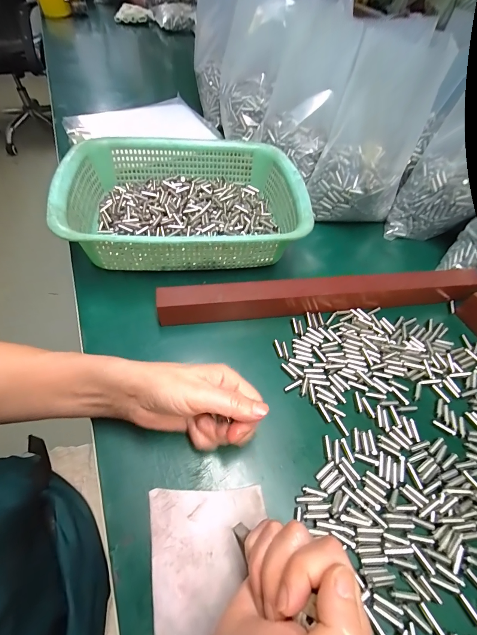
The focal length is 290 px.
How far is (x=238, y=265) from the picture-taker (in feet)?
1.23

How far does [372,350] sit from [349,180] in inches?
9.53

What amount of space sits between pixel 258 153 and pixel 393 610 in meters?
0.52

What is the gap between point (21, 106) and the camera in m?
1.88

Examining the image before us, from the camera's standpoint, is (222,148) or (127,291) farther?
(222,148)

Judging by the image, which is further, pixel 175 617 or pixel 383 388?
pixel 383 388

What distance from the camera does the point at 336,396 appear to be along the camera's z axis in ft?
0.97

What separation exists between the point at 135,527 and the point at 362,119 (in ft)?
1.77

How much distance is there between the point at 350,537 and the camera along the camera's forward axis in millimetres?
227

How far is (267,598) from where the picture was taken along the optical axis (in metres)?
0.15

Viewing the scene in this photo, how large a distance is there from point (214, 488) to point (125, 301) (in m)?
0.22

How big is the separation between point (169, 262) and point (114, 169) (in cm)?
20.1

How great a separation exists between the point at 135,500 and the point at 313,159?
0.50m

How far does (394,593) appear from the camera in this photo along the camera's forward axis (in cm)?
21.1

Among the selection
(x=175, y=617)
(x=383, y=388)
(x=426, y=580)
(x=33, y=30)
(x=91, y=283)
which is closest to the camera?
(x=175, y=617)

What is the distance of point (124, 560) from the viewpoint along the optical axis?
0.21 metres

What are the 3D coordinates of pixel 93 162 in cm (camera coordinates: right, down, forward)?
(-20.0, -21.5, 40.4)

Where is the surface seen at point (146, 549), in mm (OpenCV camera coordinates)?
(-68, 171, 215)

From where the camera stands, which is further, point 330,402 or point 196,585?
point 330,402

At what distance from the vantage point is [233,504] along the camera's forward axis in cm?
23.5

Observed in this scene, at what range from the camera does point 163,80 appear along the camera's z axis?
1.07 metres

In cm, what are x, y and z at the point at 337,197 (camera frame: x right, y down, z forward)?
(14.3, -17.4, 42.3)

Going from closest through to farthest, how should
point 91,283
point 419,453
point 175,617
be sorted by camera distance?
point 175,617 → point 419,453 → point 91,283
